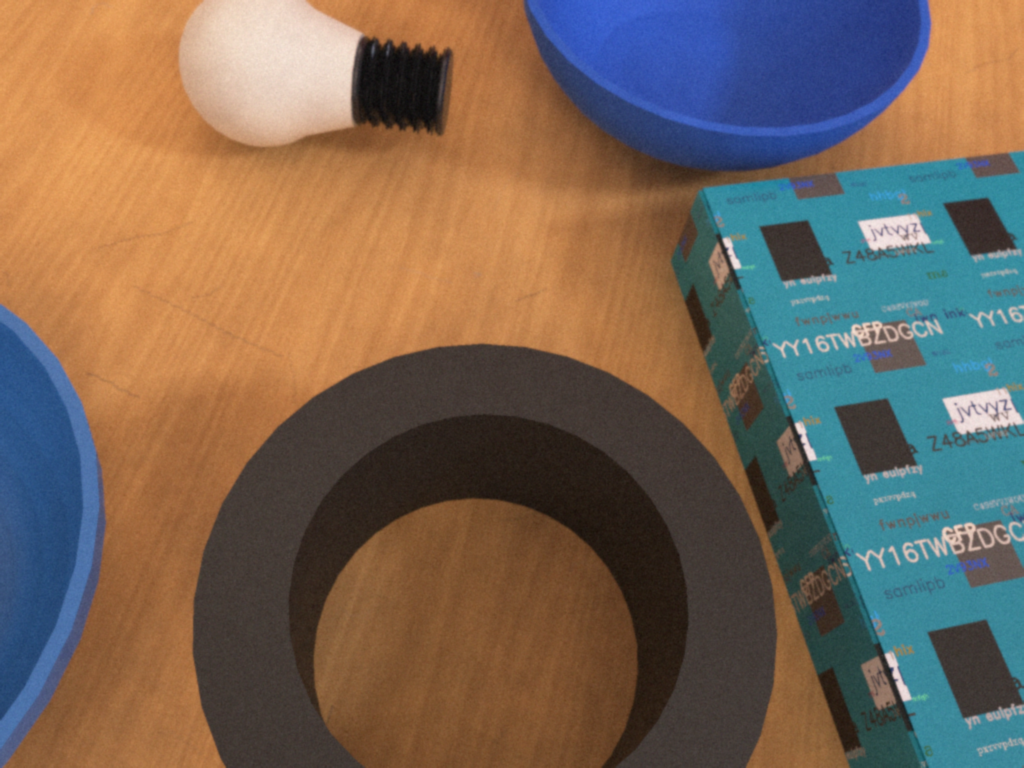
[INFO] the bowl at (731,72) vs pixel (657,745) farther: The bowl at (731,72)
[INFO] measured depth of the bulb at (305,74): 258mm
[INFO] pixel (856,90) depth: 293mm
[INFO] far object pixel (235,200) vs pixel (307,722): Pixel (235,200)
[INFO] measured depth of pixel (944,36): 340mm
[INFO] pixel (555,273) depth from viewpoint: 275mm
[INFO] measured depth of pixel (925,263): 246mm
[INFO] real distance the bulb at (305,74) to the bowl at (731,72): 144mm
